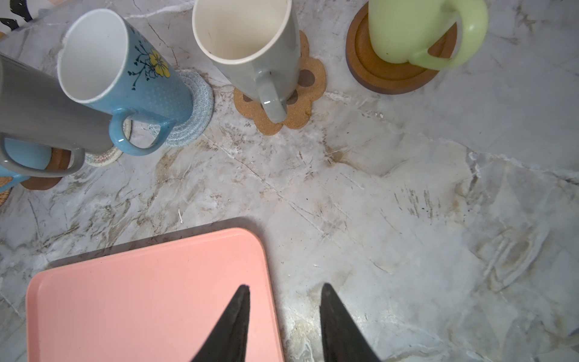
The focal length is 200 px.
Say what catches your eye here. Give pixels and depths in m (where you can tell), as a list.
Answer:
- coaster [289,122]
- tray [140,297]: 0.273 m

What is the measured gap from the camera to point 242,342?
0.260 ft

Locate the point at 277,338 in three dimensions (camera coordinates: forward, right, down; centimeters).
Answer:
(22.4, -0.9, 16.5)

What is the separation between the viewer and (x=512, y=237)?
19.1 centimetres

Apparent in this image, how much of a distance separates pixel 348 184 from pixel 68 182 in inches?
16.91

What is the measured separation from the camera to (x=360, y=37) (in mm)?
231

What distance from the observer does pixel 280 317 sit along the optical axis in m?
0.232

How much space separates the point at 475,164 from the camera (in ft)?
0.665

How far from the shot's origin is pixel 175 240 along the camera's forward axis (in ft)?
0.832

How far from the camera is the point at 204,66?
0.287 metres

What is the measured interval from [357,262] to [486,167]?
6.11 inches

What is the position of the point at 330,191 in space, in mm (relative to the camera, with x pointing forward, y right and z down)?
(232, 51, 13)

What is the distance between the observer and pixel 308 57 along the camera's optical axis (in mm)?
248

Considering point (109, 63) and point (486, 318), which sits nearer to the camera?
point (486, 318)

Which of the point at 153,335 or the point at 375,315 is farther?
the point at 153,335

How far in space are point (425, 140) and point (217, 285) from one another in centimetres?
28.4

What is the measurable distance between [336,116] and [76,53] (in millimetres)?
269
